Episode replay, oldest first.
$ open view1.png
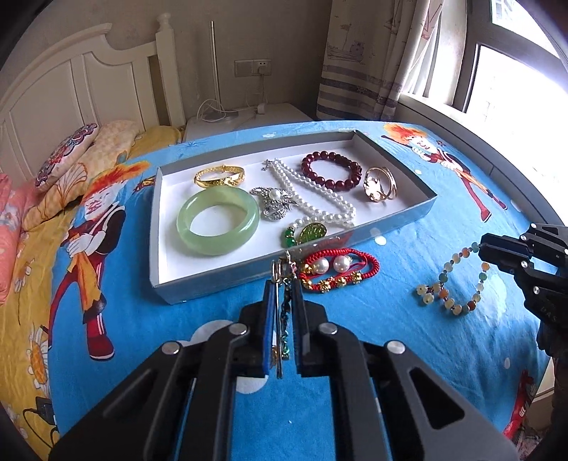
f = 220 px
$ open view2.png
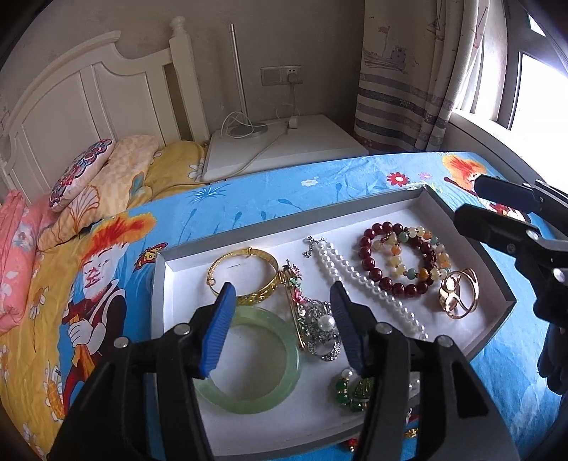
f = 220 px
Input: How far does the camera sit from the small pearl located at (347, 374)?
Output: About 11.9 cm.
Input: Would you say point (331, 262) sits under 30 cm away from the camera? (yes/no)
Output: Yes.
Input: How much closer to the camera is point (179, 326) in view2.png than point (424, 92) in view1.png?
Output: 51.1 cm.
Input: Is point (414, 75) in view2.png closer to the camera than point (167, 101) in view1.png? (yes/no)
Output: Yes.
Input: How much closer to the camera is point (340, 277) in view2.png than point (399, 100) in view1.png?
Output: 38.3 cm.
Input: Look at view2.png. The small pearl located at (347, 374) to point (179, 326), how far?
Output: About 11.1 cm.
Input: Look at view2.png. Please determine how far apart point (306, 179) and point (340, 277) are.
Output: About 15.4 cm.
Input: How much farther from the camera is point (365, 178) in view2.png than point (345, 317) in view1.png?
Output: 12.6 cm.
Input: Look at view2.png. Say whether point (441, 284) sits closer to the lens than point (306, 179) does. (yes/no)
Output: Yes.
